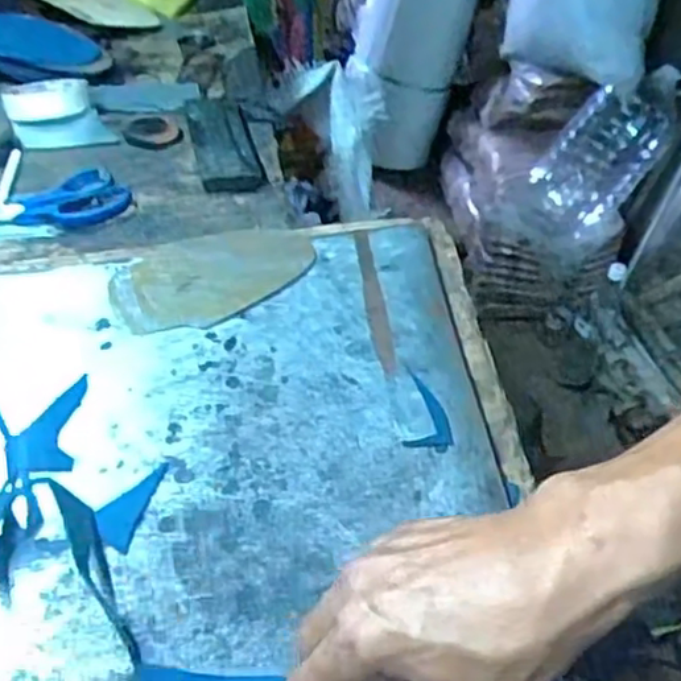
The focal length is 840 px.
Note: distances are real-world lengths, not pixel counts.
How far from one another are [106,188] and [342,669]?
0.52m

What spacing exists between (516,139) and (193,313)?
1630 mm

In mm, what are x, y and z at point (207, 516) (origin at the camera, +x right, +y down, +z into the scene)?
(-73, 97, 456)

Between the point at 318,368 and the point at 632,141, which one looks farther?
the point at 632,141

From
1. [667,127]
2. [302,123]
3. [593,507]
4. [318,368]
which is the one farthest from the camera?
[667,127]

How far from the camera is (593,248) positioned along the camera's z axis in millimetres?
1807

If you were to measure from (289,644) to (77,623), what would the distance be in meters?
0.11

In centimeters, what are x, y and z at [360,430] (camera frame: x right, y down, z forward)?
(1.2, 5.4, 49.8)

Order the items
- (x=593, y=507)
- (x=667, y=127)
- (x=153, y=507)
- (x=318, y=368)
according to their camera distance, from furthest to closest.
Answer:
(x=667, y=127) → (x=318, y=368) → (x=153, y=507) → (x=593, y=507)

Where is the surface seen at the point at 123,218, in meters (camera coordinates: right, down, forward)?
(-0.181, -0.102, 0.694)

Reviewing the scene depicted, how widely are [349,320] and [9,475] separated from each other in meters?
0.23

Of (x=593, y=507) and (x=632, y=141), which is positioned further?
(x=632, y=141)

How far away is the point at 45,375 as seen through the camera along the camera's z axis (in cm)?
53.4

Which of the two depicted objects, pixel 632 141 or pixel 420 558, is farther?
pixel 632 141

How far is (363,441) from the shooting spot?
19.37 inches

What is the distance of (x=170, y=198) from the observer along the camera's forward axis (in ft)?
2.35

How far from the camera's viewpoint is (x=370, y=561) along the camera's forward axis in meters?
0.32

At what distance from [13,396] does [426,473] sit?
26.2 cm

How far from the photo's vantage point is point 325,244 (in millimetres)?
612

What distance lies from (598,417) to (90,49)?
1.27 metres

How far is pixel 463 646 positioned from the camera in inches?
11.33

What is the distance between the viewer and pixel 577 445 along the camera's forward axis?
1.77 metres

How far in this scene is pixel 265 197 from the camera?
0.72 metres
